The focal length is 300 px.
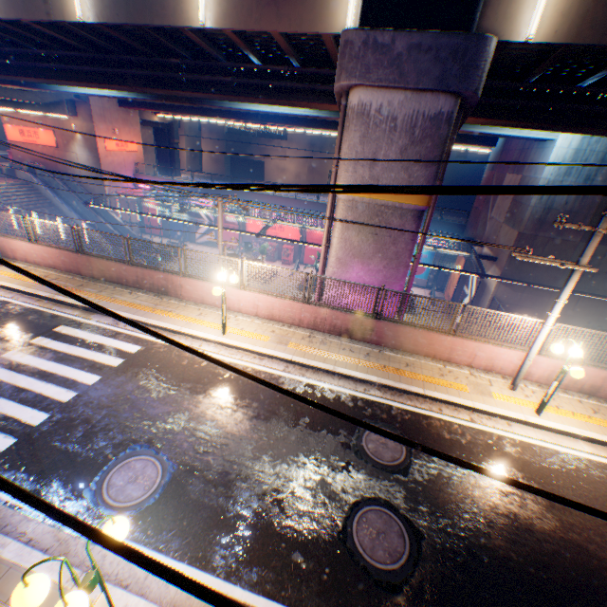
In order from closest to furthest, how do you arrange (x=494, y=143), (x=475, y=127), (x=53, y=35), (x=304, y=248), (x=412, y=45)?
(x=412, y=45), (x=53, y=35), (x=475, y=127), (x=494, y=143), (x=304, y=248)

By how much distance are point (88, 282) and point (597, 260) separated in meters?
26.6

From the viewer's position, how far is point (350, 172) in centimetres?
1030

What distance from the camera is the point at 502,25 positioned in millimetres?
8430

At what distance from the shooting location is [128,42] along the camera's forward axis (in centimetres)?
1268

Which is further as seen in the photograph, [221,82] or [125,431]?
[221,82]

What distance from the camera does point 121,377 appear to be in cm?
856

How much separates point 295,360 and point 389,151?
7.38 m

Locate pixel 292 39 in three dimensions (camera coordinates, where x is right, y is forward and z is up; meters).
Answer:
(-0.40, 11.13, 9.69)

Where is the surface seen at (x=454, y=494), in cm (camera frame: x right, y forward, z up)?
(327, 656, -413)

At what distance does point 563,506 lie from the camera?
21.6 ft

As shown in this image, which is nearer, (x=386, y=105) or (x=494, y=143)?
(x=386, y=105)

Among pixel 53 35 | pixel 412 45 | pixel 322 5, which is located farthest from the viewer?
pixel 53 35

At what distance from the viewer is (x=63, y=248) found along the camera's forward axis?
1305 cm

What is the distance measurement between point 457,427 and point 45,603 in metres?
8.83

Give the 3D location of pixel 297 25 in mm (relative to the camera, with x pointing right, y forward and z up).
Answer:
(-196, 9625, 8828)

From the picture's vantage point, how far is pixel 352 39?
28.8 feet

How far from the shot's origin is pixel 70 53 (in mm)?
14914

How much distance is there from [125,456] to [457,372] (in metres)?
9.71

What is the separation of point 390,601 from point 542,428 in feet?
21.4

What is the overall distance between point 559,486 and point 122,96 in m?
29.5

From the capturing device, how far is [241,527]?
18.2 feet

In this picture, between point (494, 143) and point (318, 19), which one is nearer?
point (318, 19)
